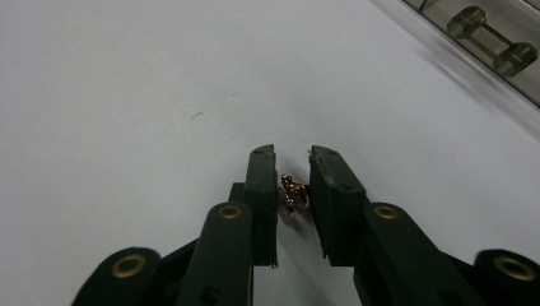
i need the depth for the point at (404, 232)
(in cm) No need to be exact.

6 cm

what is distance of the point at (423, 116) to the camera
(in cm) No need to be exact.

12 cm

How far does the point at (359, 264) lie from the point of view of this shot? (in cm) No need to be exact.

7 cm

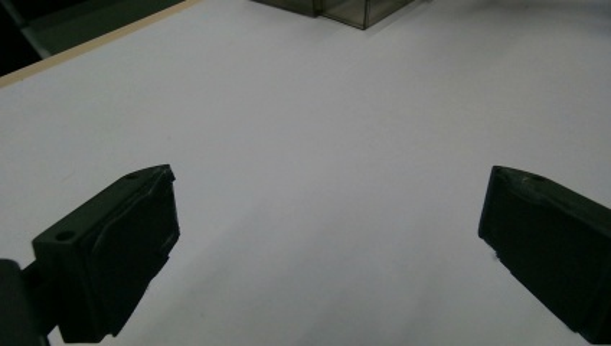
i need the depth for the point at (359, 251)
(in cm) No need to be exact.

16 cm

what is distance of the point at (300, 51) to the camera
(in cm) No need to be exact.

31 cm

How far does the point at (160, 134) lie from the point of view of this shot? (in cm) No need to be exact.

24 cm

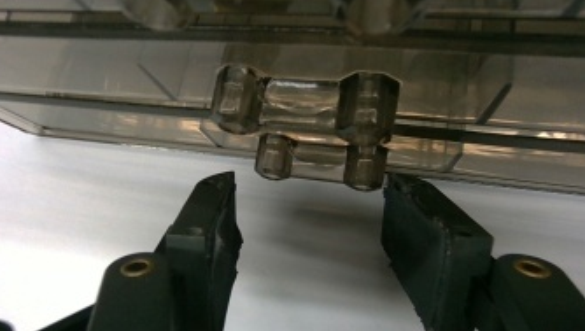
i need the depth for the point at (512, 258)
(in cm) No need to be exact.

7 cm

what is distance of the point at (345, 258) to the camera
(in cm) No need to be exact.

12 cm

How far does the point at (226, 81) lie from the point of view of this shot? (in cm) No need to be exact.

7 cm

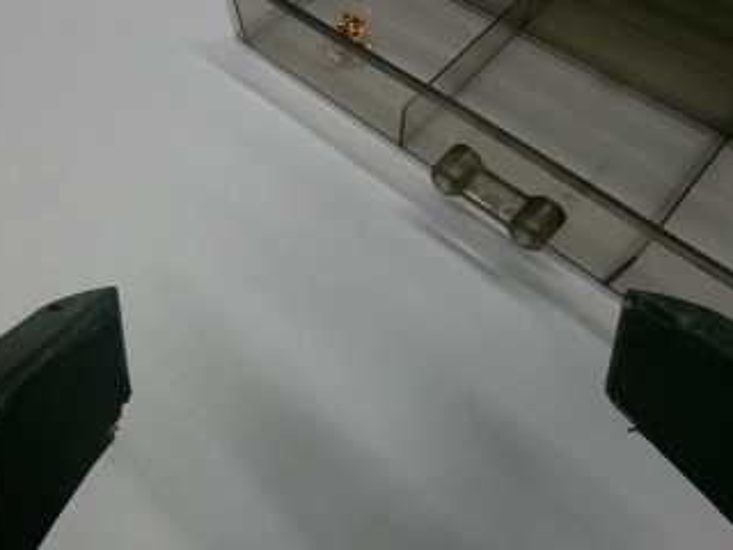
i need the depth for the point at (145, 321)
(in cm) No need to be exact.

13 cm

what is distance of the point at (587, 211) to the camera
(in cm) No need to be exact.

13 cm

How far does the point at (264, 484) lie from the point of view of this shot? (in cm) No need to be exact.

12 cm

